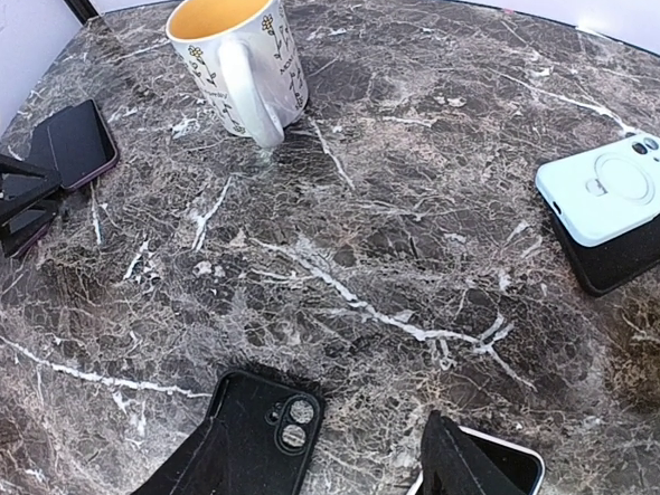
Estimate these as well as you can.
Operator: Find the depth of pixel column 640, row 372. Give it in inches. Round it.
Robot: 8
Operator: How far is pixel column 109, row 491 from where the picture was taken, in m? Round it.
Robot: 0.23
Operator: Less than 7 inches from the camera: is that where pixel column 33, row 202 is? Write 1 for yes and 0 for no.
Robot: 0
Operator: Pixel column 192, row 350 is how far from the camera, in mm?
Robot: 265
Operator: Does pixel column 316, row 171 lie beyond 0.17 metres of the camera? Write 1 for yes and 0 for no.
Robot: 1
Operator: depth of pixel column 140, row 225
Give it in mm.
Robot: 317
